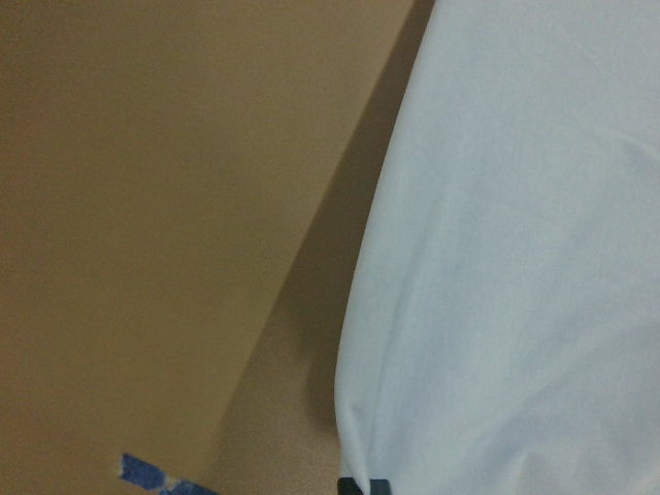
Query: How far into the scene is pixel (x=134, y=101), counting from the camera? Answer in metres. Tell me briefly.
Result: In camera coordinates, pixel (x=134, y=101) has a depth of 0.190 metres.
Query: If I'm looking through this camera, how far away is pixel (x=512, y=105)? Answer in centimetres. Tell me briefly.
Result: The depth of pixel (x=512, y=105) is 21.2 centimetres.
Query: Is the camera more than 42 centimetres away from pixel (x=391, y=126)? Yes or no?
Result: no
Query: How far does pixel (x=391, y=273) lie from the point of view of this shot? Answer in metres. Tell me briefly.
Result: Pixel (x=391, y=273) is at a depth of 0.193 metres.
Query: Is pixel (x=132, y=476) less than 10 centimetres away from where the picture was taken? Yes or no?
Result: no
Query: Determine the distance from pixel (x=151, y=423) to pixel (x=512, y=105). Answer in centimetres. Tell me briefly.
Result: The Euclidean distance from pixel (x=151, y=423) to pixel (x=512, y=105) measures 20.5 centimetres.
